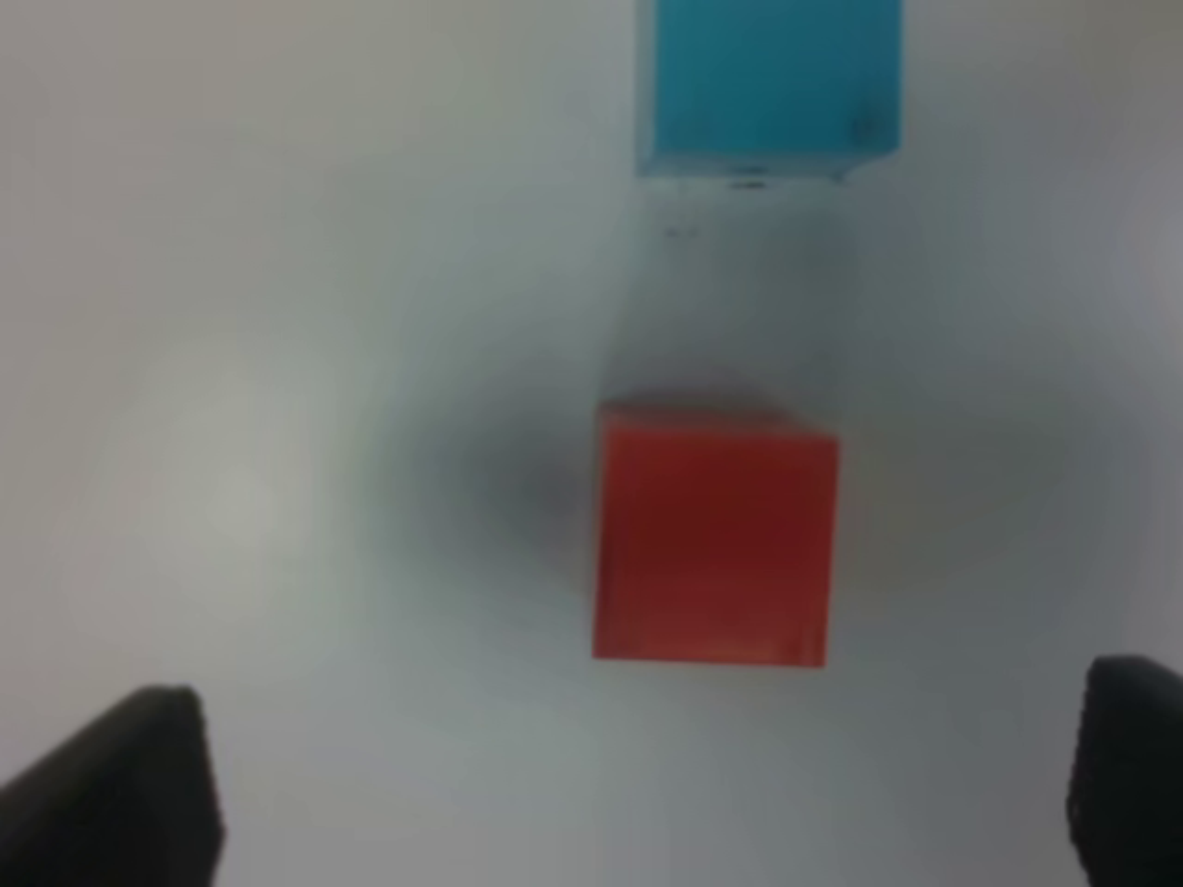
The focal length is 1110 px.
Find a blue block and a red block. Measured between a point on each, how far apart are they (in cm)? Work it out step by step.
Blue block: at (768, 84), depth ≈ 17.1 cm
Red block: at (716, 536), depth ≈ 17.8 cm
Gap in the image plane ≈ 7.0 cm
Depth gap = 17.8 − 17.1 = 0.7 cm
Straight-line distance = √(gap in the image plane² + depth gap²) = √(7.0² + 0.7²) = 7.0 cm
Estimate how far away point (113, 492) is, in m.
0.207
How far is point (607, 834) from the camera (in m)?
0.215
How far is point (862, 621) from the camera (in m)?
0.214
